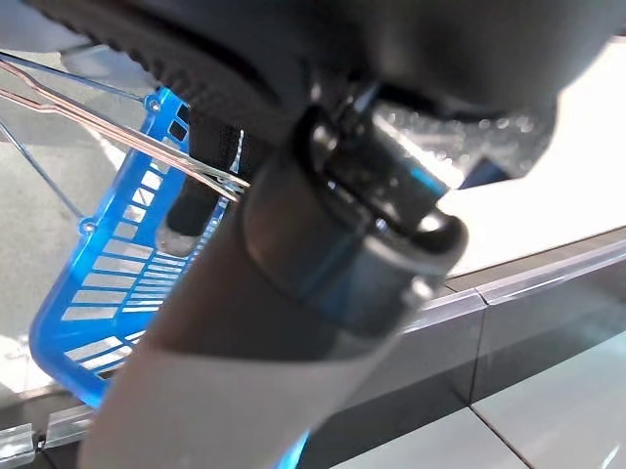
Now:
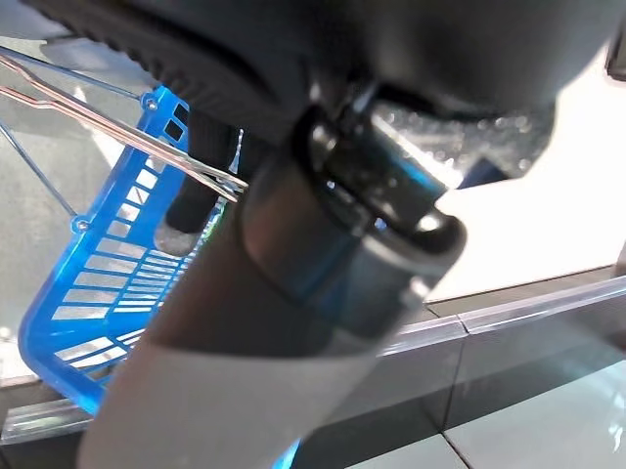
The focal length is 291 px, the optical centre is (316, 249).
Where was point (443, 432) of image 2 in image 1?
[470, 405]
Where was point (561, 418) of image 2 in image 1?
[588, 382]
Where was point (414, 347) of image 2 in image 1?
[434, 322]
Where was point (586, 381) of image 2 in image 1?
[609, 344]
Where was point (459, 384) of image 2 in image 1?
[482, 356]
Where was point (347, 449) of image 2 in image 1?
[377, 429]
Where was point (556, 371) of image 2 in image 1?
[577, 337]
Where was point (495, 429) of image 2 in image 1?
[522, 398]
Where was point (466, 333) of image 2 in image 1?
[485, 305]
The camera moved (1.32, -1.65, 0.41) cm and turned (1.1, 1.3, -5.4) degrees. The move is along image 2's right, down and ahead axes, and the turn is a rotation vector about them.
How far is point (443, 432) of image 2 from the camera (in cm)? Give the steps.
Match in image 1: (470, 405)
Lens distortion: small
Without the rotation = (470, 405) rotated by (-1.1, -1.3, 5.4) degrees = (448, 424)
Parallax in y = 424 − 432 = -8 px, too small to triangulate
Depth ≈ 72.3 cm
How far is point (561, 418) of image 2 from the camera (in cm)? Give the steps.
Match in image 1: (588, 382)
Lens distortion: small
Without the rotation = (588, 382) rotated by (-1.1, -1.3, 5.4) degrees = (565, 411)
Parallax in y = 411 − 418 = -7 px, too small to triangulate
Depth ≈ 74.7 cm
